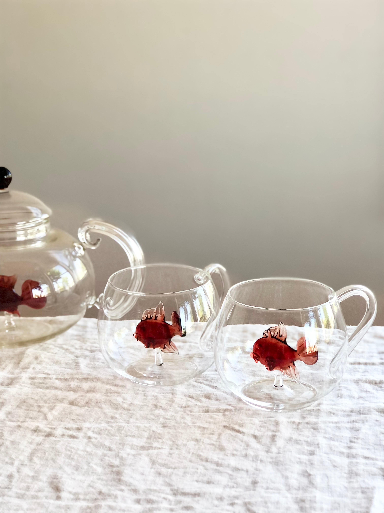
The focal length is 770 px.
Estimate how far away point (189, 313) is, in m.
0.575
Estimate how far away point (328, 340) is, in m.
0.539
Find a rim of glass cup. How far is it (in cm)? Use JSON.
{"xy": [158, 293], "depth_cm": 57.1}
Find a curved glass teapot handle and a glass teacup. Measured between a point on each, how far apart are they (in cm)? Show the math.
Curved glass teapot handle: at (116, 236), depth ≈ 68.3 cm
Glass teacup: at (286, 339), depth ≈ 53.5 cm
Gap in the image plane ≈ 15.2 cm
Depth gap = 68.3 − 53.5 = 14.8 cm
Straight-line distance = √(gap in the image plane² + depth gap²) = √(15.2² + 14.8²) = 21.2 cm
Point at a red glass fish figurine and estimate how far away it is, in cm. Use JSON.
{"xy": [282, 352], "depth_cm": 53.8}
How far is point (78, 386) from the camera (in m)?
0.589
